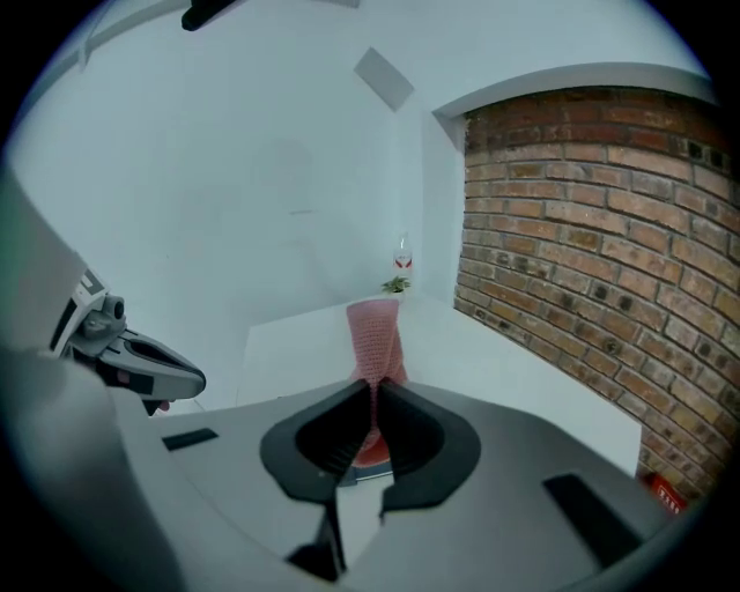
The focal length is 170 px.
Input: From where this photo was taken, how far away is the sprig, in cm?
Output: 53.9 centimetres
Input: The spot at <379, 150> — depth, in cm?
Output: 53.9 centimetres
